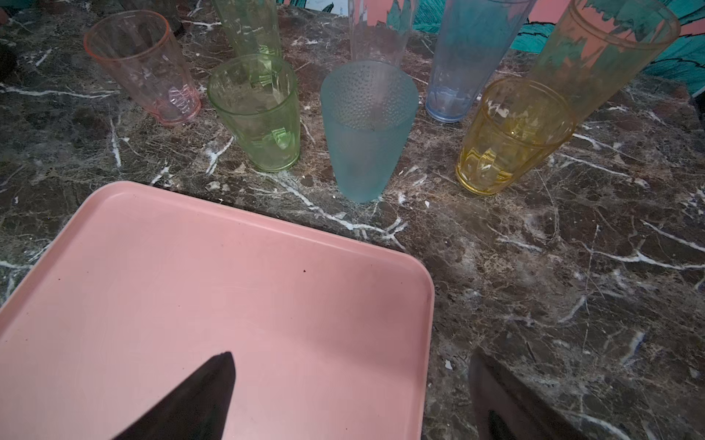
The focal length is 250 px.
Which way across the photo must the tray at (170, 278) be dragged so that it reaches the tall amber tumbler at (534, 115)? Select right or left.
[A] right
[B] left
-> A
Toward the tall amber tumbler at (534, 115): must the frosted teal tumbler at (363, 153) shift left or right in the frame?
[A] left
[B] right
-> B
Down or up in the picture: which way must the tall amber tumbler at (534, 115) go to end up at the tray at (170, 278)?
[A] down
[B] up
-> A
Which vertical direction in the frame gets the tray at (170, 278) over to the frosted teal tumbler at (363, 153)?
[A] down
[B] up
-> B
